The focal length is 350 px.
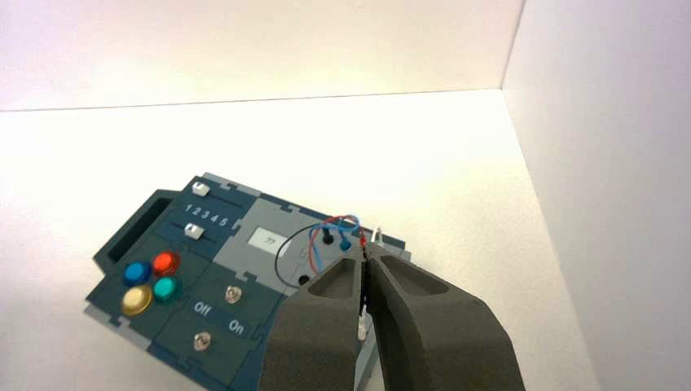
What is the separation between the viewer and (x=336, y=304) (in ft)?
0.270

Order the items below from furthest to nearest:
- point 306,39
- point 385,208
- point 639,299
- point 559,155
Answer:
point 306,39 > point 385,208 > point 559,155 > point 639,299

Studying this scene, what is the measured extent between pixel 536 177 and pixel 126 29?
734mm

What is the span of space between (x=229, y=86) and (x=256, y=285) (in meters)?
0.474

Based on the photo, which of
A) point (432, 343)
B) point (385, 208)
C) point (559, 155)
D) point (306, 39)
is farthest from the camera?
point (306, 39)

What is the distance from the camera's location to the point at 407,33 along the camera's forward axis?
59.1 centimetres

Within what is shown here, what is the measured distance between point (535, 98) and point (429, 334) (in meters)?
0.534

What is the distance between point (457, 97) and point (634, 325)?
462 mm

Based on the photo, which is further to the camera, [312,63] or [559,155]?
[312,63]

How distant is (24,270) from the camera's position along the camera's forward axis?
52.8 centimetres

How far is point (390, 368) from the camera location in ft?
0.345

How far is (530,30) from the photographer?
514 millimetres

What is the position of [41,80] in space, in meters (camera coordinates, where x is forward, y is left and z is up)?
(0.717, 0.622, 0.245)

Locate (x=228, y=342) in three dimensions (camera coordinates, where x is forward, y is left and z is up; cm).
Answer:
(34.2, 11.1, -14.4)

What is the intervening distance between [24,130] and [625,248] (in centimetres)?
106.1

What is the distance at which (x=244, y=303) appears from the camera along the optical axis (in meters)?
0.365

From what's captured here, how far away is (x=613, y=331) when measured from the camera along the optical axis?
0.342m

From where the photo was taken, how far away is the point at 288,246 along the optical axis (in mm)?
401

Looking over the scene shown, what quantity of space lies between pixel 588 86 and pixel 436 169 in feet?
0.752

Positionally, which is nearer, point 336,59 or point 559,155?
point 559,155

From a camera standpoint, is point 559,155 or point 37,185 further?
point 37,185

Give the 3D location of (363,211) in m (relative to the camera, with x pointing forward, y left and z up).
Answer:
(0.522, -0.035, -0.021)

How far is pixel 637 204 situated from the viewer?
1.001 feet
